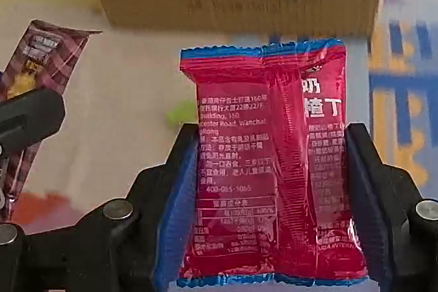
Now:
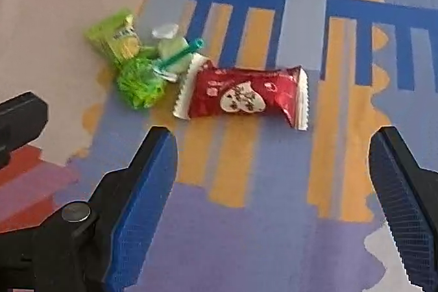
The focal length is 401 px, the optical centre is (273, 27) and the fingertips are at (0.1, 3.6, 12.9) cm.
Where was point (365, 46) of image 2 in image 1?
[403, 112]
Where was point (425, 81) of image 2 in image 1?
out of view
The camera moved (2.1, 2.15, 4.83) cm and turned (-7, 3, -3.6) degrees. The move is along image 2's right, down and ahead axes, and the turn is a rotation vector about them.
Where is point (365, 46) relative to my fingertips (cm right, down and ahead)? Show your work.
Same point in image 1: (403, 112)
Lens distortion: too large to triangulate
Depth ≈ 22.9 cm
Right of the camera = (x − centre x) × depth / focal length = (365 − 273) × 22.9 / 401 = 5.3 cm
Down from the camera = (y − centre y) × depth / focal length = (46 − 27) × 22.9 / 401 = 1.1 cm
Offset = (right, down, depth) − fingertips = (5.3, 1.1, 22.9) − (0.1, 3.6, 12.9) = (5.2, -2.5, 10.0) cm
Would the fingertips close on that exact spot? no
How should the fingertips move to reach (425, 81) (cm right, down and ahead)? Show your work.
Same point in image 1: out of view, so can't triangulate
Depth ≈ 21.4 cm
Right of the camera ≈ 8.6 cm
Down from the camera ≈ 3.1 cm
Offset = (right, down, depth) − fingertips = (8.6, 3.1, 21.4) − (0.1, 3.6, 12.9) = (8.5, -0.5, 8.5) cm
Would the fingertips close on that exact spot? no
